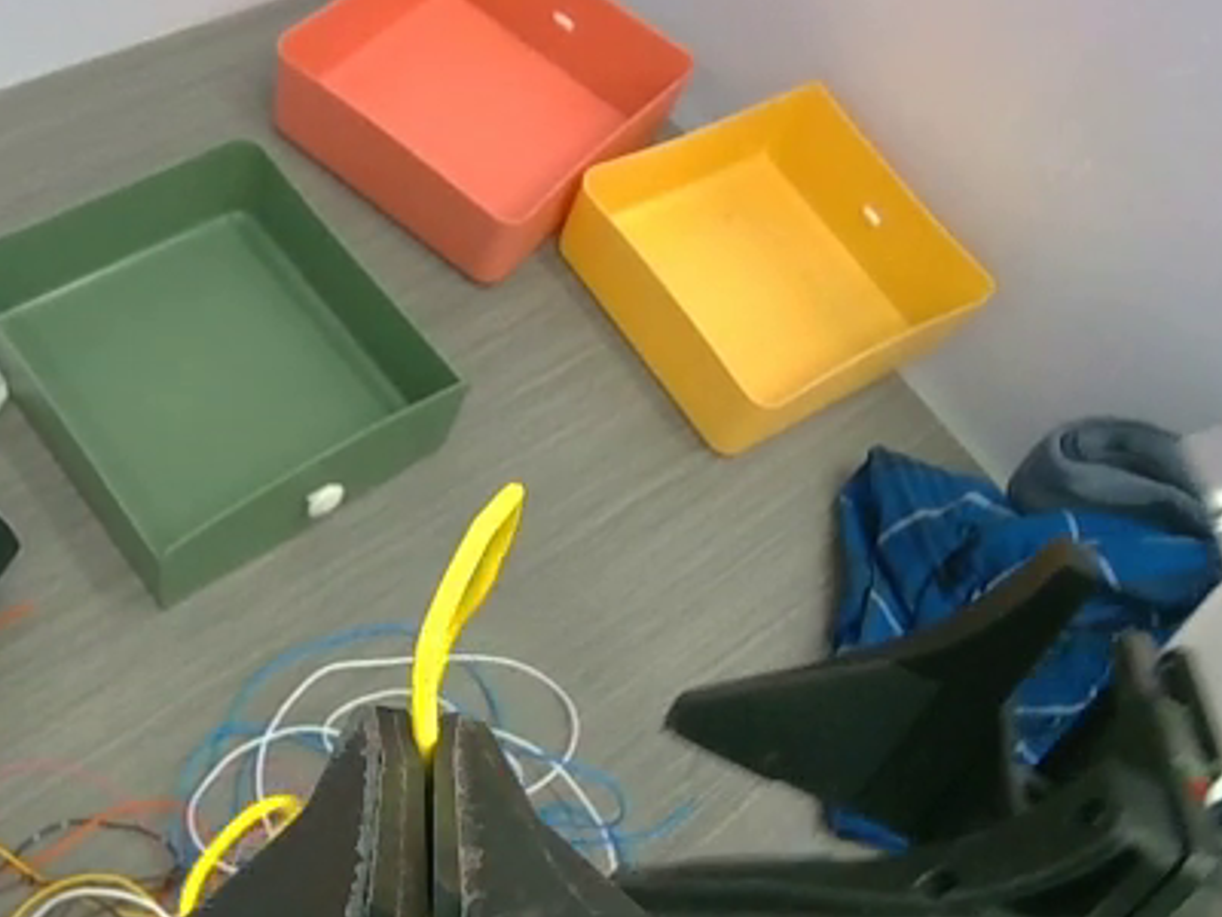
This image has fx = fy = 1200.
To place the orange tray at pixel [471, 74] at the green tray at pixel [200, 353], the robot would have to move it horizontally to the left in the image.
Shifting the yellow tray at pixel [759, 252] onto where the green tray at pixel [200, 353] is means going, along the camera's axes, 33.9 cm to the left, 9.0 cm down and 12.0 cm back.
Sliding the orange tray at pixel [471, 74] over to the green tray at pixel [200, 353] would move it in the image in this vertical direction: down.
